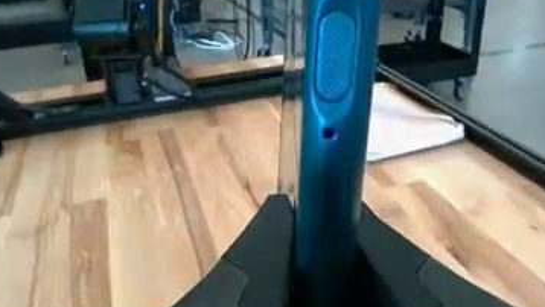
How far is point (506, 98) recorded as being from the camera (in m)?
2.809

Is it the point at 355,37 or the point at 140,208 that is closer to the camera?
the point at 355,37

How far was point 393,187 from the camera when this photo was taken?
0.510 metres

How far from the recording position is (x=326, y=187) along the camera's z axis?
0.075 m

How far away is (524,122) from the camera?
8.282 feet

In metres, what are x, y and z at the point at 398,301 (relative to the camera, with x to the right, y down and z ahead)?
(0.016, 0.019, 0.062)

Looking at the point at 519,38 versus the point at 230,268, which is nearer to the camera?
the point at 230,268

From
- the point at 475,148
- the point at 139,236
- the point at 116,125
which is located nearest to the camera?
the point at 139,236

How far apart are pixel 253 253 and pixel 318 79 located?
2.7 centimetres

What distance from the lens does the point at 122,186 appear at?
21.05 inches

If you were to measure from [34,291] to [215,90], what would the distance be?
41.8 centimetres

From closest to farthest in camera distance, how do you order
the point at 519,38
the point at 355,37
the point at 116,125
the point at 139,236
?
the point at 355,37 → the point at 139,236 → the point at 116,125 → the point at 519,38

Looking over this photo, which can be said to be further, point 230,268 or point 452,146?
point 452,146

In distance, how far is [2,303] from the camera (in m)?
0.383

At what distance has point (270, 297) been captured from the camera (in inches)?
2.45

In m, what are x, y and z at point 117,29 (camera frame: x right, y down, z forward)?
(-0.193, -0.155, 0.606)

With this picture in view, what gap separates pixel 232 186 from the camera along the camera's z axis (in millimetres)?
526

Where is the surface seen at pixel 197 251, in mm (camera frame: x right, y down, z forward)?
(-66, 85, 431)

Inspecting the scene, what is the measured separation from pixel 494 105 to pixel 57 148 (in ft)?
8.468

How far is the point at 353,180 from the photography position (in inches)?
2.97

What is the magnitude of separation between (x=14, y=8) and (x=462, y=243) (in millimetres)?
945

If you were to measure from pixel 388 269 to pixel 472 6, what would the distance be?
2.841 metres

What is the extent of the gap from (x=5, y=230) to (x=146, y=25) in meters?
0.302
